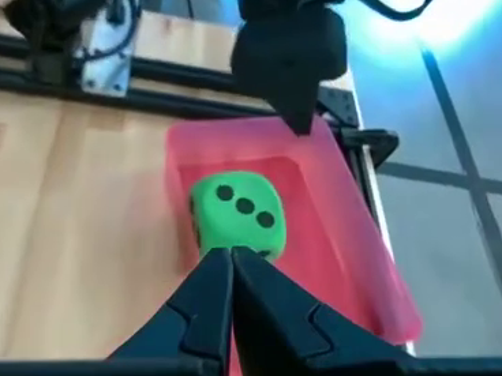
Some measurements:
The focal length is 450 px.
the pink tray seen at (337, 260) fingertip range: 0.407 metres
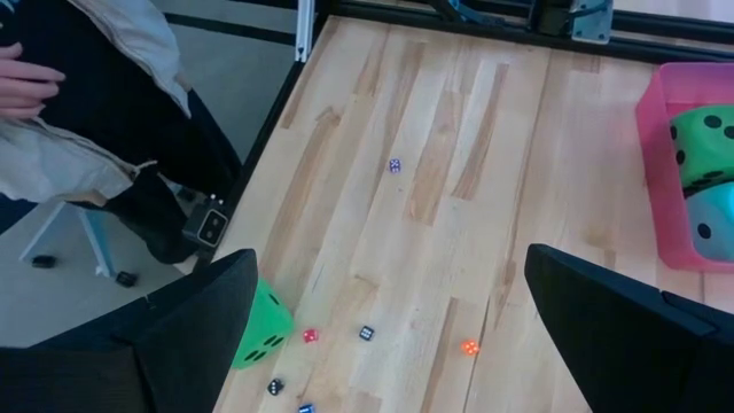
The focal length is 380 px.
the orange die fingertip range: 0.373 metres
